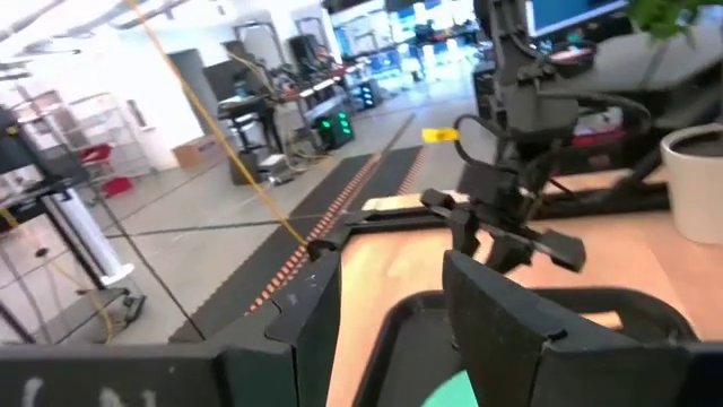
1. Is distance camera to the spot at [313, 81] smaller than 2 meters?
no
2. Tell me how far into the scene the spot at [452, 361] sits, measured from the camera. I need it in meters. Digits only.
0.460
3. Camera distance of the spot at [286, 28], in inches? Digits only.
205.0
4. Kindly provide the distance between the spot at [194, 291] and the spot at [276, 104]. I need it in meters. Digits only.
2.371
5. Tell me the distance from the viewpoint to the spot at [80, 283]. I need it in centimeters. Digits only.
262.6
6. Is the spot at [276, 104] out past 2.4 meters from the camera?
yes
